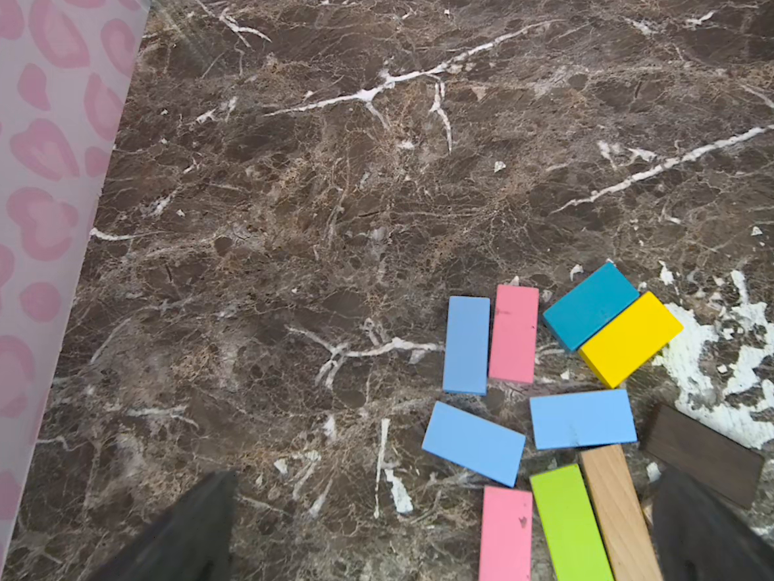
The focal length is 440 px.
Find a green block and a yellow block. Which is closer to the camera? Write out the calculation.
Green block: at (582, 568), depth: about 24.4 cm
Yellow block: at (644, 329), depth: about 28.7 cm
Depths: 24.4 < 28.7
Closer to the camera: green block
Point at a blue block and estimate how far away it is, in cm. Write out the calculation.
Pixel: (464, 439)
Opposite edges: (428, 426), (519, 462)
Size in the image = sqrt((519 - 428)^2 + (462 - 426)^2) = 98 px
Actual size: about 5.9 cm
Depth = focal length * actual size / size in the image = 440 * 5.9 / 98 = 26.5 cm
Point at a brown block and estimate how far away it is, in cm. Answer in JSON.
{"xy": [692, 447], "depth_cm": 25.8}
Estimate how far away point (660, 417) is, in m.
0.27
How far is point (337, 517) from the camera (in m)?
0.28
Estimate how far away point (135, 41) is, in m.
0.54
